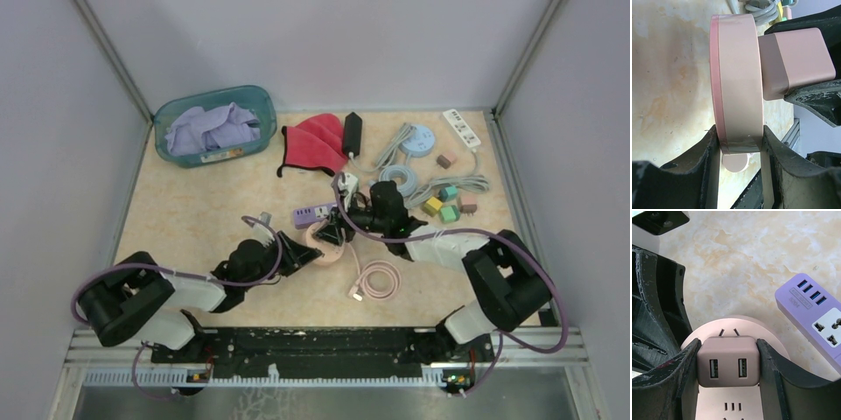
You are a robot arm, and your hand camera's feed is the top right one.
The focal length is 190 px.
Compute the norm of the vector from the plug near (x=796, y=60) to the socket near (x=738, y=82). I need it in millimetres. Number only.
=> 42
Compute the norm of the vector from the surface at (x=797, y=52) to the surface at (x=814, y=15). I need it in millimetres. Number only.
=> 35
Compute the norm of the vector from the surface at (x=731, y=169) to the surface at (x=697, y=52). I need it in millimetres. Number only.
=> 159
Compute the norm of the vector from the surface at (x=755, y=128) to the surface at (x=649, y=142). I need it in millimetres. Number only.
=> 101
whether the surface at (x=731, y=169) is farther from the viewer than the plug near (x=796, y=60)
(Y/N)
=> Y.
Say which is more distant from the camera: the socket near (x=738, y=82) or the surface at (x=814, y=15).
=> surface at (x=814, y=15)
